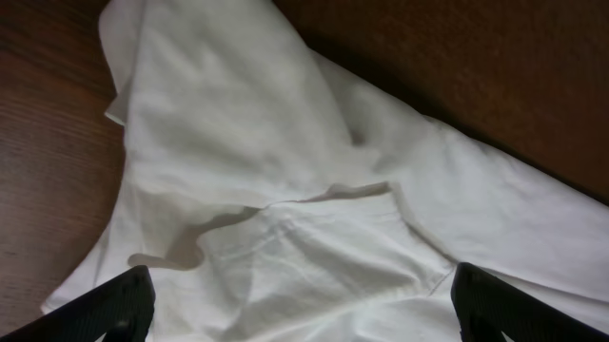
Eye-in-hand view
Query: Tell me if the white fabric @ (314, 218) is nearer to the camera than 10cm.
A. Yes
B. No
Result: B
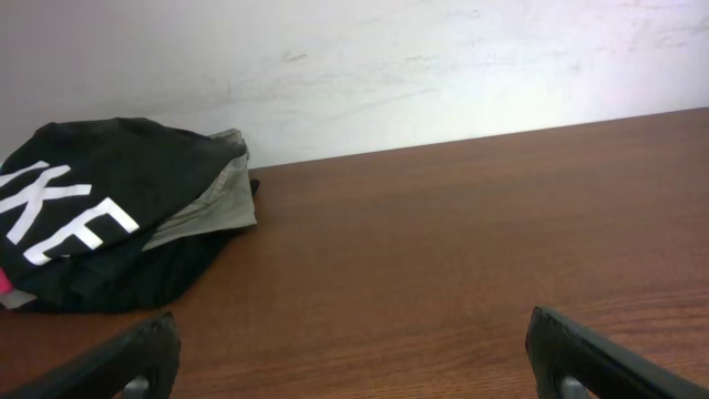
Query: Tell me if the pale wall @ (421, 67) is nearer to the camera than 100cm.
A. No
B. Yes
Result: B
